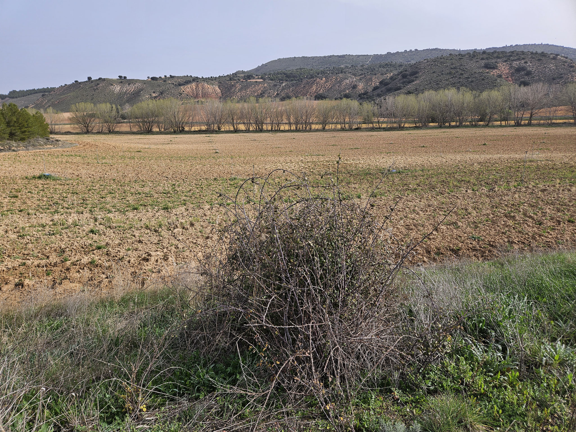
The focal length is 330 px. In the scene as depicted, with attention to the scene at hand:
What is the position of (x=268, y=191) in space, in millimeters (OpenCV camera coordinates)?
(-872, -1057, 14477)

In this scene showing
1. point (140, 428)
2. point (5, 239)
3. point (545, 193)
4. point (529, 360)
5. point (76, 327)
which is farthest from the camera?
point (545, 193)

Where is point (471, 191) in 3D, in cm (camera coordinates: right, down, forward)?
(822, -111, 1473)

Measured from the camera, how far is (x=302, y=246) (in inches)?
129

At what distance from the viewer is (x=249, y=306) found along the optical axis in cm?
329

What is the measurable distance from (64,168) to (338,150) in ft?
78.7

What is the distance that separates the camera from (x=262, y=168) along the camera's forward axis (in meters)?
22.7

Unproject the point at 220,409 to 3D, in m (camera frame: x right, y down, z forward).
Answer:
(-0.59, 1.68, 2.86)

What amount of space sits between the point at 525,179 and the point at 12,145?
4344cm

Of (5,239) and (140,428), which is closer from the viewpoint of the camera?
(140,428)

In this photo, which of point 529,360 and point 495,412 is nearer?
point 495,412

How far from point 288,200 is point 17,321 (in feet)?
13.7

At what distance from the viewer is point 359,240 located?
3443 mm

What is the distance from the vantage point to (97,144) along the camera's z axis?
133ft

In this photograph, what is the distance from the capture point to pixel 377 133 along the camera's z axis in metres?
65.4

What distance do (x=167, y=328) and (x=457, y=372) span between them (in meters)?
3.15

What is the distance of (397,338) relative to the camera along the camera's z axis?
334 centimetres

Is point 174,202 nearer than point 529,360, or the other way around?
point 529,360

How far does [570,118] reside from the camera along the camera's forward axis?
71188 mm

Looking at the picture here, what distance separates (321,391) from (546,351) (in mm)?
2255

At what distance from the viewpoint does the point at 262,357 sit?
2986 millimetres

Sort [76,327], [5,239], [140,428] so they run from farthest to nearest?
[5,239] > [76,327] > [140,428]

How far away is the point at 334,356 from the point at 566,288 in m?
3.52
